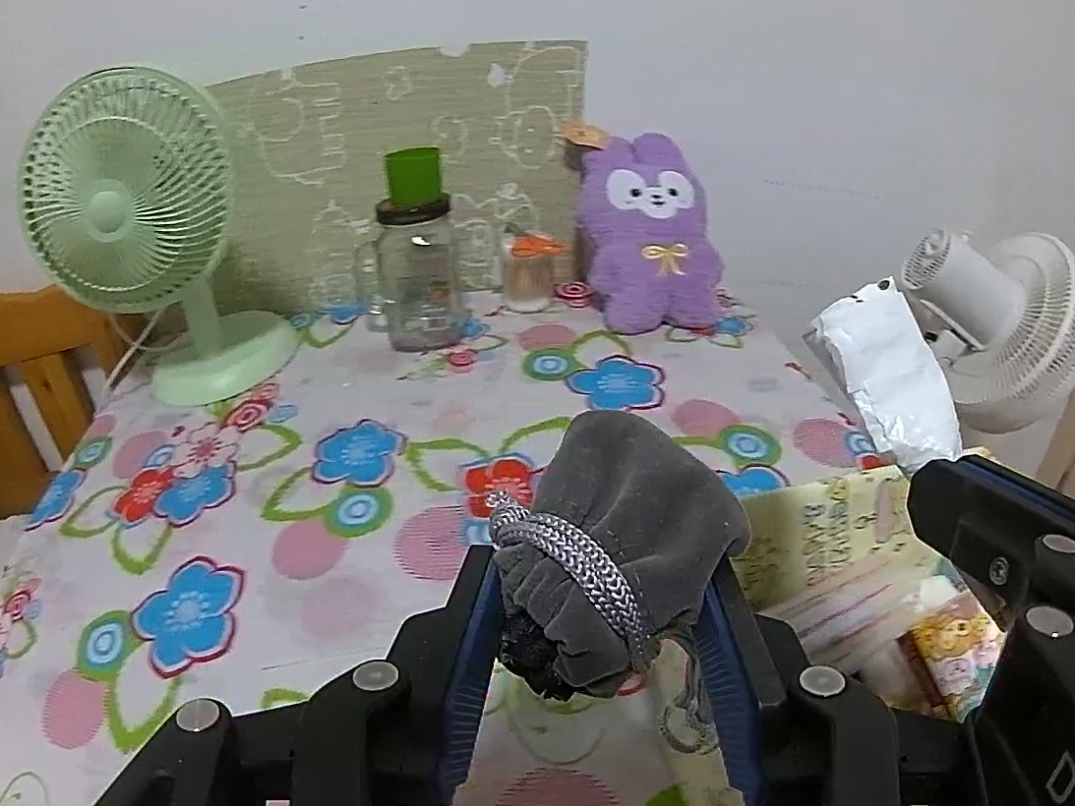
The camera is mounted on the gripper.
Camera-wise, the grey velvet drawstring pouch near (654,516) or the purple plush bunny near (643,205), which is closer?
the grey velvet drawstring pouch
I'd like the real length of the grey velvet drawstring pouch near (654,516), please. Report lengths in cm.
5.8 cm
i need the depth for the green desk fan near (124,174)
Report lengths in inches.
12.9 in
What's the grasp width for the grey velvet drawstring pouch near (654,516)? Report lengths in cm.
3.8 cm
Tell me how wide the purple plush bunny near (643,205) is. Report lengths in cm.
11.7 cm
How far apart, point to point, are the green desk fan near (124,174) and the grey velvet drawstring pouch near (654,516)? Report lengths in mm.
463 mm
